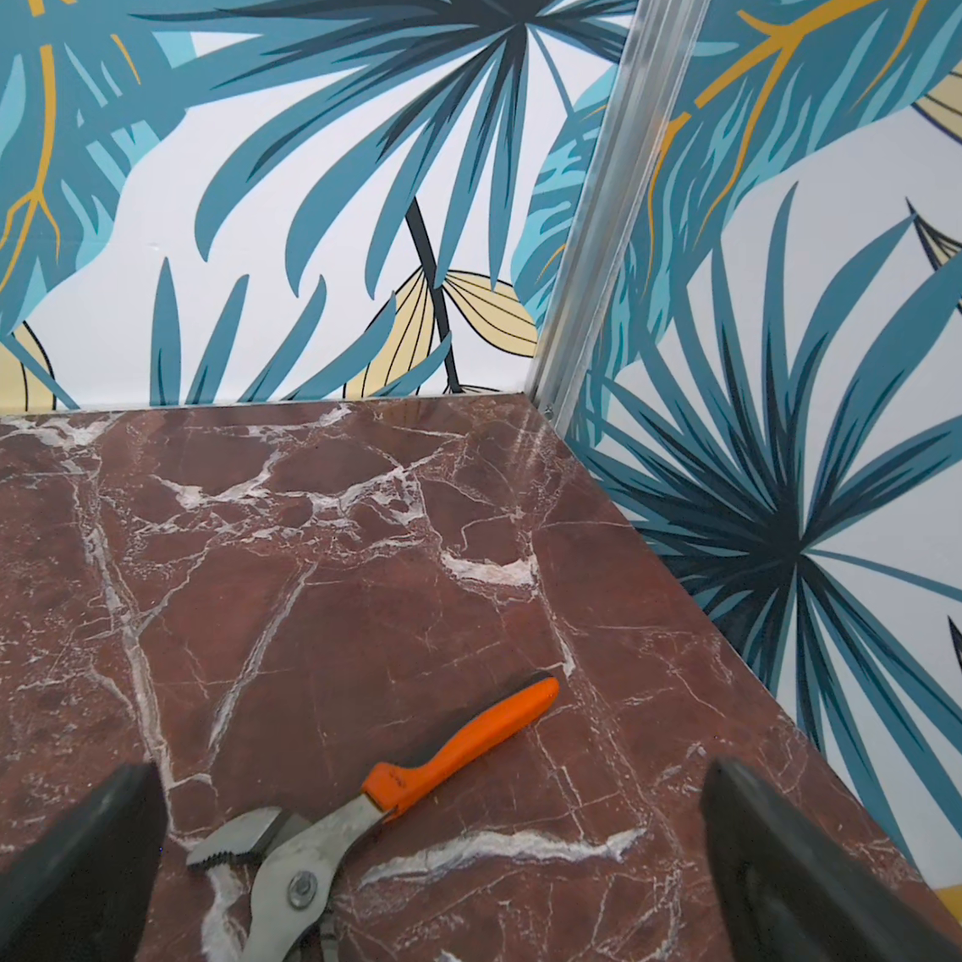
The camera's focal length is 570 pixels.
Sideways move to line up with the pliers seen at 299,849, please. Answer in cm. left: 5.1
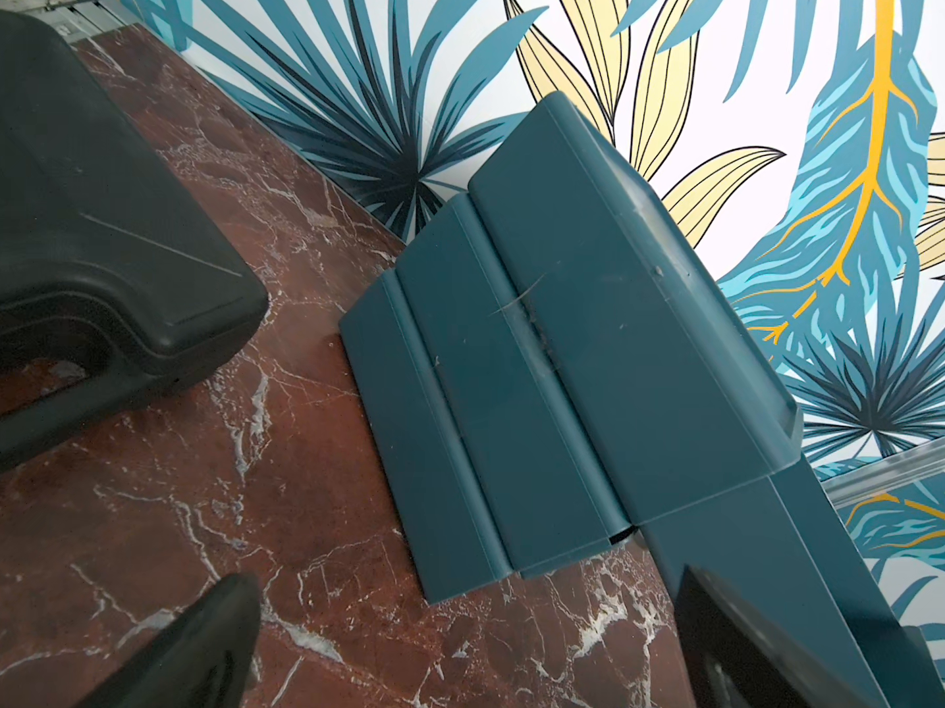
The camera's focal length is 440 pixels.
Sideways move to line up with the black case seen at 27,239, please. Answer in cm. left: 17.0
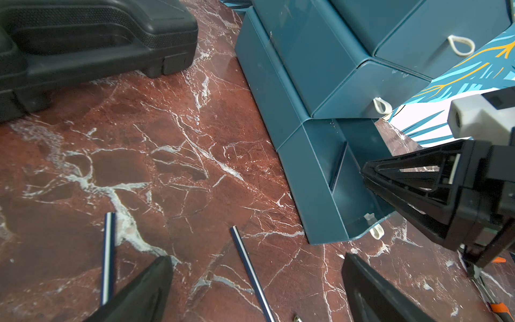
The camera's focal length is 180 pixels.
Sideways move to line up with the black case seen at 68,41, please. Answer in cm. left: 17.6
